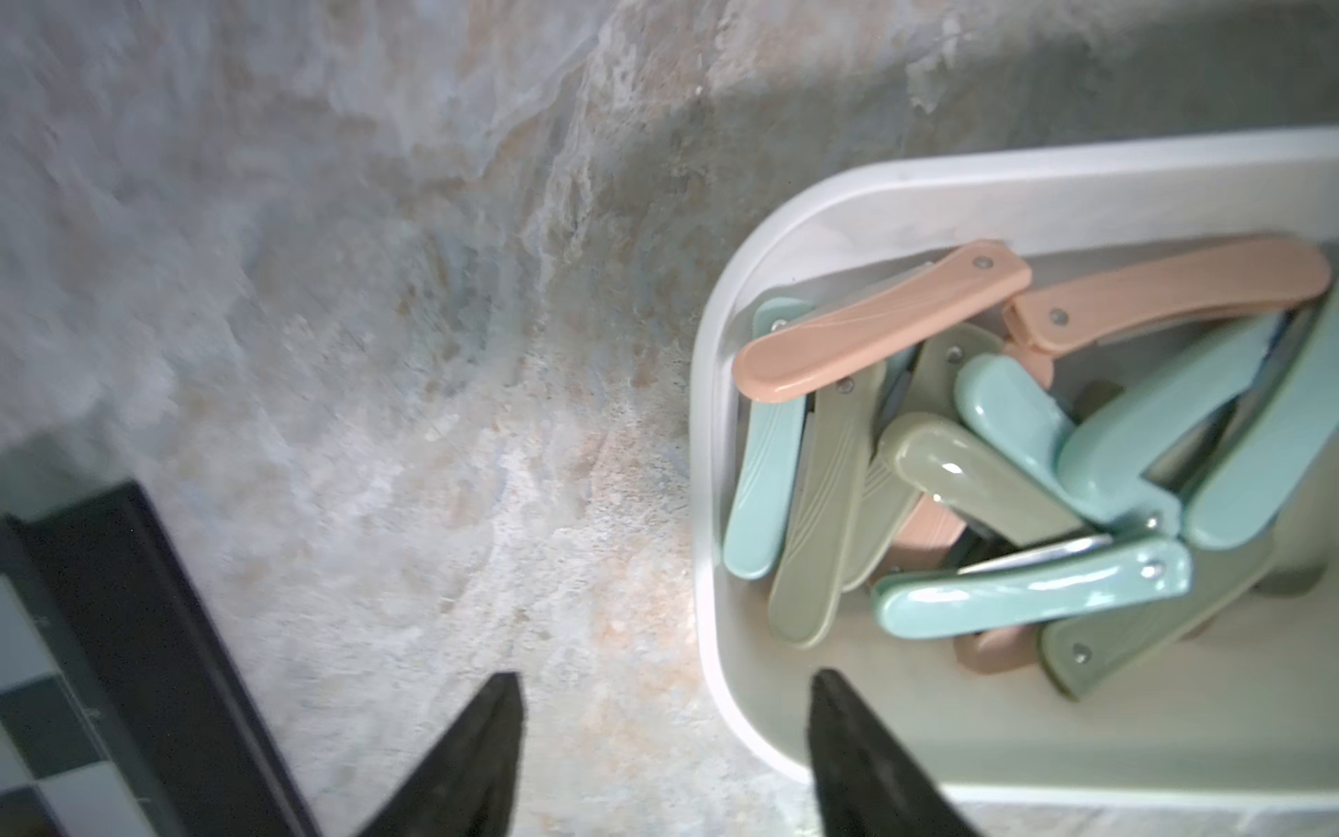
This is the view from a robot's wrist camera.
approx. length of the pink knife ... 101 mm.
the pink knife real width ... 21 mm.
